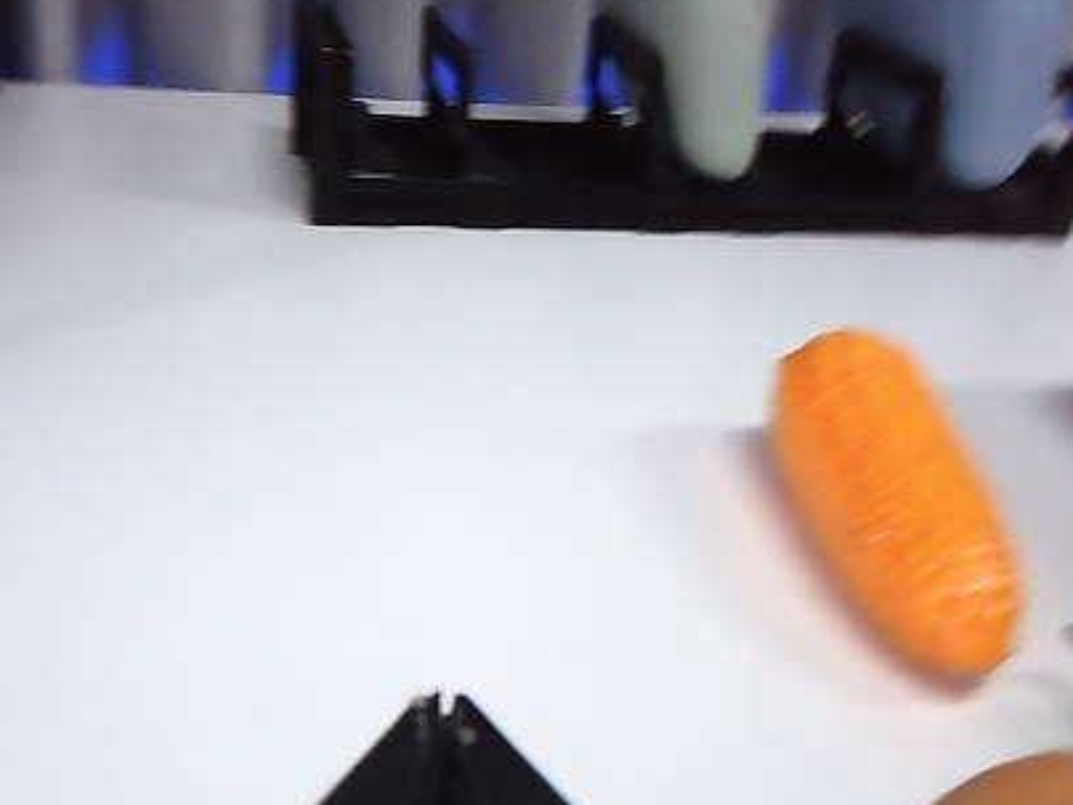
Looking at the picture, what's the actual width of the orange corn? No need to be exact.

5 centimeters.

